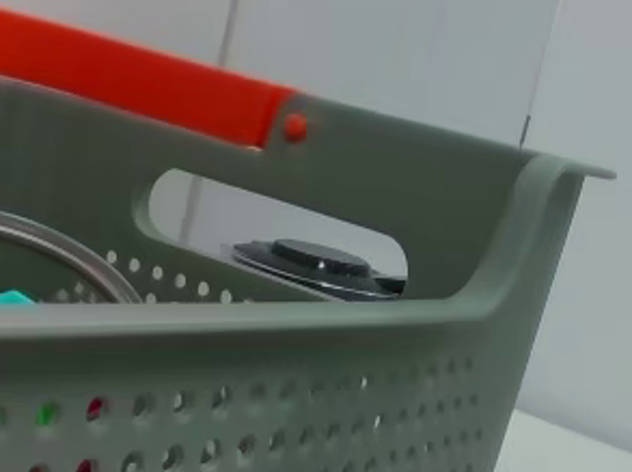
The point at (208, 289) sits 45.9cm from the camera.
The z-distance from the camera to the point at (5, 447) is 19.3cm.
The distance between the lens and the point at (31, 417) is 19.5cm.
From the viewpoint of this photo, the point at (100, 136) is 47.9cm away.
